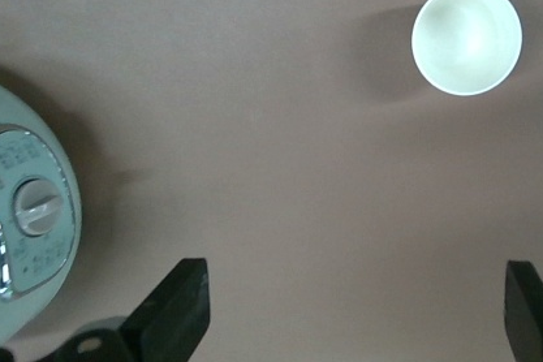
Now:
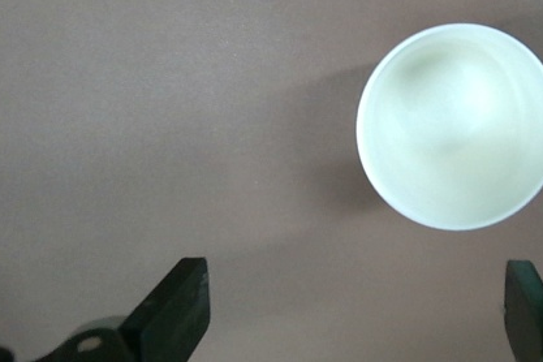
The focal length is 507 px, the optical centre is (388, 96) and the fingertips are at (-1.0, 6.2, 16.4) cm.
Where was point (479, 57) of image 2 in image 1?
[480, 7]
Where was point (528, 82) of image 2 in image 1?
[506, 23]
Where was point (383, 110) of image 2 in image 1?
[421, 36]
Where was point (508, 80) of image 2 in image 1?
[495, 22]
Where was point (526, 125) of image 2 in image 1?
[501, 50]
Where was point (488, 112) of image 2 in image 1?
[481, 44]
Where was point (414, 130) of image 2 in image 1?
[434, 51]
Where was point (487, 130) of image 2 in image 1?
[478, 53]
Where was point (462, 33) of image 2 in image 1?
out of view
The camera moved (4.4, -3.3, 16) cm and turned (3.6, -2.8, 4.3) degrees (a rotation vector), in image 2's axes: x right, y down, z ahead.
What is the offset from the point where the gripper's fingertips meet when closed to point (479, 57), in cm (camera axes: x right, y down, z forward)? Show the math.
Match in image 1: (480, 7)
Lens distortion: small
With the camera's turn undone = (480, 7) rotated by (-3.6, 2.8, -4.3) degrees = (499, 31)
Disparity in y = 31 − 57 = -26 px
Pixels from centre = 31 − 96 = -65 px
Depth = (focal length × move down − pixels from centre × move ahead) ÷ disparity = (507 × (-3.3) − (-65) × 16) ÷ (-26) = (-1673.1 − (-1040)) ÷ (-26) = -633.1 ÷ (-26) = 24.4 cm
Right of the camera = (x − centre x) × depth ÷ focal length = (479 − 388) × 24.4 ÷ 507 = 4.4 cm
Down from the camera = (y − centre y) × depth ÷ focal length = (57 − 96) × 24.4 ÷ 507 = -1.9 cm
Offset = (right, down, depth) − fingertips = (4.4, -1.9, 24.4) − (-1.0, 6.2, 16.4) = (5.4, -8.1, 8.0) cm
Would the fingertips close on that exact spot? no
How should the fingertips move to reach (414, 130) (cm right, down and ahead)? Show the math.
Match in image 1: (434, 51)
Lens distortion: small
With the camera's turn undone = (434, 51) rotated by (-3.6, 2.8, -4.3) degrees = (457, 79)
Disparity in y = 79 − 130 = -51 px
Pixels from centre = 79 − 96 = -17 px
Depth = (focal length × move down − pixels from centre × move ahead) ÷ disparity = (507 × (-3.3) − (-17) × 16) ÷ (-51) = (-1673.1 − (-272)) ÷ (-51) = -1401.1 ÷ (-51) = 27.5 cm
Right of the camera = (x − centre x) × depth ÷ focal length = (414 − 388) × 27.5 ÷ 507 = 1.4 cm
Down from the camera = (y − centre y) × depth ÷ focal length = (130 − 96) × 27.5 ÷ 507 = 1.8 cm
Offset = (right, down, depth) − fingertips = (1.4, 1.8, 27.5) − (-1.0, 6.2, 16.4) = (2.4, -4.4, 11.1) cm
Would the fingertips close on that exact spot? no
